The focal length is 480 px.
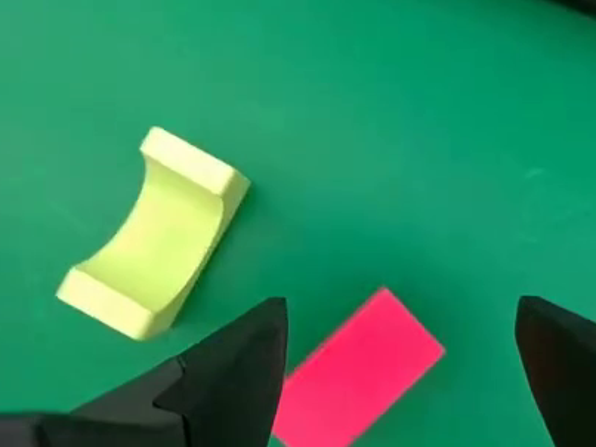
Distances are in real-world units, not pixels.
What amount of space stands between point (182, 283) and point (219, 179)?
3.9 centimetres

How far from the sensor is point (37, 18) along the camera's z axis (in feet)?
0.585

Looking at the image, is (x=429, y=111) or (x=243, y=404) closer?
(x=243, y=404)

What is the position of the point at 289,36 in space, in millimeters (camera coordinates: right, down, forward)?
(-3, -67, 173)

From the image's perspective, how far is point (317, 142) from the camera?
17.2 centimetres

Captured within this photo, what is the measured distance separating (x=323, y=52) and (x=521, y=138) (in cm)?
7.9

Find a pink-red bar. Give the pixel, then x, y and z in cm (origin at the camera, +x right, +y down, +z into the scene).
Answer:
(357,379), at (1.9, 5.0, 15.1)

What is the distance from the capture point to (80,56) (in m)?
0.177

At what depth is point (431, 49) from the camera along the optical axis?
6.71 inches

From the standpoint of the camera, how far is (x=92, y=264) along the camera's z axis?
15.3 cm

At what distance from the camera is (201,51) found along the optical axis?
0.574 ft

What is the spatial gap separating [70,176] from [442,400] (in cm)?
15.4

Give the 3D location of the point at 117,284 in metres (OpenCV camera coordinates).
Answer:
(-0.052, 0.018, 0.147)

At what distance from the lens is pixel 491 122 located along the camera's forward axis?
0.169 m

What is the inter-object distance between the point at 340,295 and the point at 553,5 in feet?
0.436

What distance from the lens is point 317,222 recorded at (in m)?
0.171

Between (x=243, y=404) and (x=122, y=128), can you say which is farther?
(x=122, y=128)

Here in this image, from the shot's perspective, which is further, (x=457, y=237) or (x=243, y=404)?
(x=457, y=237)

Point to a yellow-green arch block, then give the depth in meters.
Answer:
(157, 234), 0.164 meters
